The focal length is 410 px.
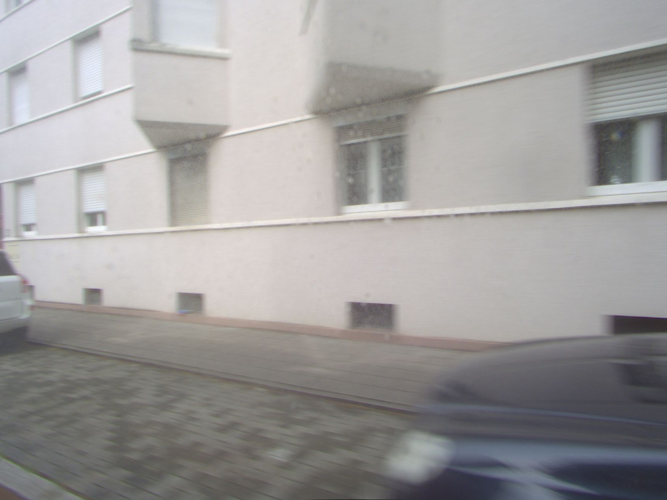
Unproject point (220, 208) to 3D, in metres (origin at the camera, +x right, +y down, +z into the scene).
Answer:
(-2.10, -0.75, 7.76)

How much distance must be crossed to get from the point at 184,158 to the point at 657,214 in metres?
7.87

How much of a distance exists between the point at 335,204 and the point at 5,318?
17.5ft

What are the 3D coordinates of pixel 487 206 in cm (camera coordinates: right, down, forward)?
(198, -55, 518)

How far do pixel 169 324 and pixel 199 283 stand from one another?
0.93m

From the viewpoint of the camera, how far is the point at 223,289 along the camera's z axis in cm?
771

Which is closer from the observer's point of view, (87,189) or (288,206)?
(288,206)

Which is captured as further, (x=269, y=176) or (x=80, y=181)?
(x=80, y=181)

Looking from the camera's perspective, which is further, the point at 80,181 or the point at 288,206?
the point at 80,181

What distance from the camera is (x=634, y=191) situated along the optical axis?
14.8ft

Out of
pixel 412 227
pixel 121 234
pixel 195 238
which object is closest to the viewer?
pixel 412 227

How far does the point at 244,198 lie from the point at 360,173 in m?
2.27

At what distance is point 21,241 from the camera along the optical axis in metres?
11.9

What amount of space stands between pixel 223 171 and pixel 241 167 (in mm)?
484

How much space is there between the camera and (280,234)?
23.0ft

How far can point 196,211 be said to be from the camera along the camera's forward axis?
27.2 feet

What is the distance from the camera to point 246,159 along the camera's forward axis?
7.40 metres

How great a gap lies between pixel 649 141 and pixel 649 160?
0.70ft

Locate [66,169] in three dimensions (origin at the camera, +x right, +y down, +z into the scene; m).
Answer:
(-6.63, -1.92, 10.56)

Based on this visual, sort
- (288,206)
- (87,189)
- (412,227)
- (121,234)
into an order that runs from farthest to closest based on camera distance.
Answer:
(87,189), (121,234), (288,206), (412,227)

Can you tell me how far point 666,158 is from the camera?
185 inches

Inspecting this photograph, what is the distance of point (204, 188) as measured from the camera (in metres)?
8.17

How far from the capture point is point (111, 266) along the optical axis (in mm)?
9614
